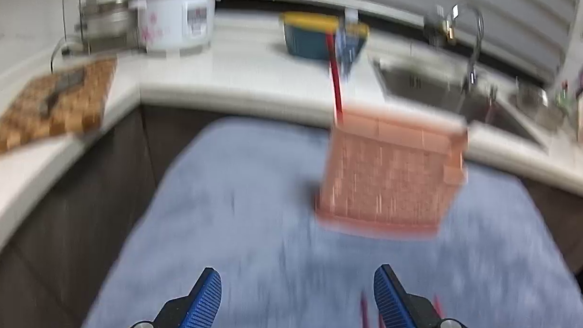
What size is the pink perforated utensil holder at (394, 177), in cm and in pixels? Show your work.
Real size ≈ 15.4 cm
Edge pixels: (382, 232), (405, 118)
Size in pixels = √((405 - 382)² + (232 - 118)²) = 116 px
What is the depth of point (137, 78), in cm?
58.9
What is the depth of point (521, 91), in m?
0.86
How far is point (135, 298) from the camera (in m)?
0.27
